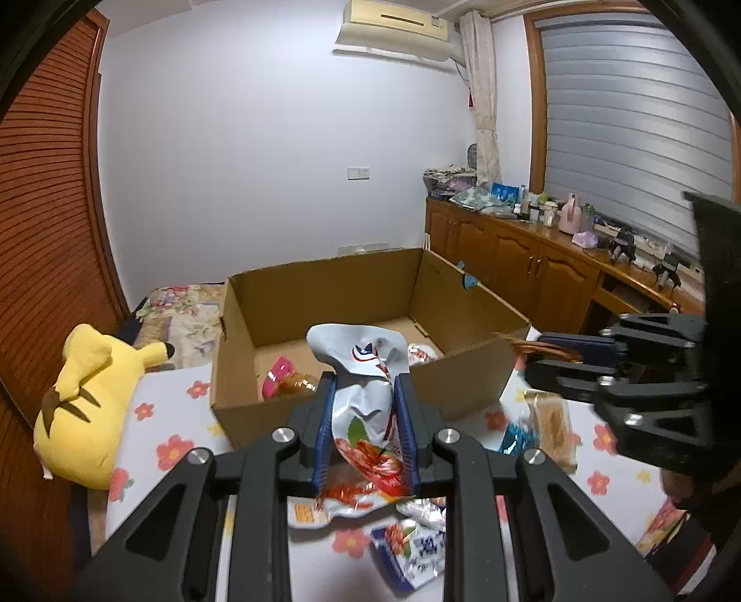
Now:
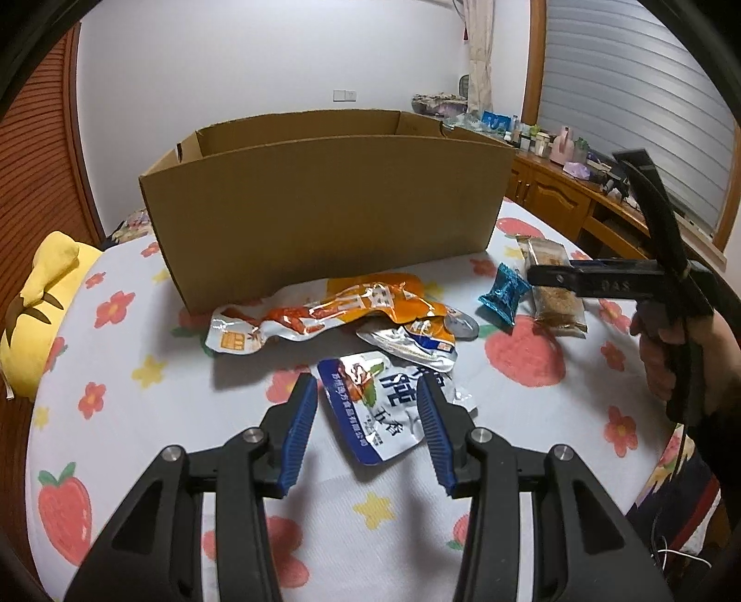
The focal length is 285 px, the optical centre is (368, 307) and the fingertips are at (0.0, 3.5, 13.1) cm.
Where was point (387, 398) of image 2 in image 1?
[418, 551]
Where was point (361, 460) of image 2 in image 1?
[400, 589]
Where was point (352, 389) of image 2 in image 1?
[395, 548]
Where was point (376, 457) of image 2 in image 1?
[410, 586]
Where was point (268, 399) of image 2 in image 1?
[333, 548]
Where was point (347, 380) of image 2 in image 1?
[391, 542]
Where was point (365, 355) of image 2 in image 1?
[402, 521]
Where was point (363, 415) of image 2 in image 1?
[402, 563]
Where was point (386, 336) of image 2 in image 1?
[416, 506]
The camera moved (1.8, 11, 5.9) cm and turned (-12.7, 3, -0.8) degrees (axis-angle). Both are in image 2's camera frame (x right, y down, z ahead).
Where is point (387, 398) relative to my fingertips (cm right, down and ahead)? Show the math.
Same point in image 1: (418, 551)
Lens distortion: too large to triangulate
Estimated depth ≈ 14.8 cm
Right of the camera ≈ 1.0 cm
Down from the camera ≈ 4.9 cm
From the fingertips = (right, down, depth) - fingertips = (1.0, 4.9, 14.8) - (0.0, 3.5, 13.1) = (1.0, 1.4, 1.7) cm
Between the fingers? maybe
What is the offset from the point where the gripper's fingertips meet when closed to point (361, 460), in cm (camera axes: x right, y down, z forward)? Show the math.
Same point in image 1: (400, 589)
Lens distortion: too large to triangulate
Estimated depth ≈ 12.5 cm
Right of the camera ≈ -0.3 cm
Down from the camera ≈ 7.5 cm
From the fingertips = (right, down, depth) - fingertips = (-0.3, 7.5, 12.5) - (0.0, 3.5, 13.1) = (-0.3, 4.0, -0.6) cm
Between the fingers? no
